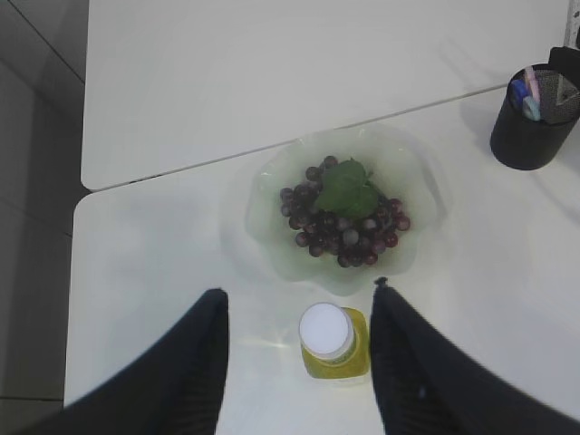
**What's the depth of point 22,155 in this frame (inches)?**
44.2 in

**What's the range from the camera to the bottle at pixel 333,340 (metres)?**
0.330 m

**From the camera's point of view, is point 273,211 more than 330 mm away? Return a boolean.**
true

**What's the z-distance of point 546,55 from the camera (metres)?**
0.637 m

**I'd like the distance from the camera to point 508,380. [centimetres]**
47.4 cm

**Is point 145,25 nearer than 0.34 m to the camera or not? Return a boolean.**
false

